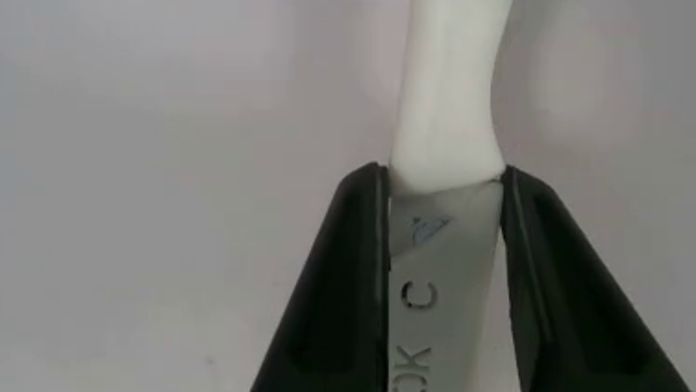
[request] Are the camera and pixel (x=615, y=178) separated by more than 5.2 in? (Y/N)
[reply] Y
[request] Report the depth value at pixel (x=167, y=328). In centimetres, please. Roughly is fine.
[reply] Around 19 cm
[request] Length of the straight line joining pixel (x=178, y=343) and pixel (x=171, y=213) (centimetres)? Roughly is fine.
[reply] Around 4 cm
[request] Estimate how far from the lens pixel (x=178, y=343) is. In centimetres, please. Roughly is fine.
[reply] Around 19 cm
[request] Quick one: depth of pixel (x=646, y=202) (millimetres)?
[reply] Around 171 mm
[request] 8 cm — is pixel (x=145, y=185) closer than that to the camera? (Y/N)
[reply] N
